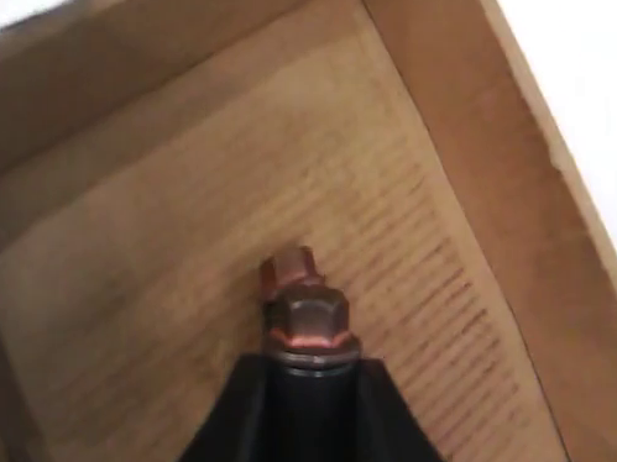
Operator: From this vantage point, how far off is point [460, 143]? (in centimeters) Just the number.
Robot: 16.5
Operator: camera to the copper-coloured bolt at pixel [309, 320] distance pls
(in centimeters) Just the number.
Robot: 10.5
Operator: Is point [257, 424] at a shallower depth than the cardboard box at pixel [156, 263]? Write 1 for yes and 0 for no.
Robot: 1
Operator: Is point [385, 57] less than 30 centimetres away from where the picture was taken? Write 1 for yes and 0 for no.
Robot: 1
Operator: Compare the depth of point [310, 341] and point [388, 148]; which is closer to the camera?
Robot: point [310, 341]
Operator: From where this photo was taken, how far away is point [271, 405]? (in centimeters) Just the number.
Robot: 10.4
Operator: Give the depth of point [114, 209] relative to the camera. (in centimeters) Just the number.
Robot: 14.7
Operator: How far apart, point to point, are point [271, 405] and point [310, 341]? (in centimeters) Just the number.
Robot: 1.3
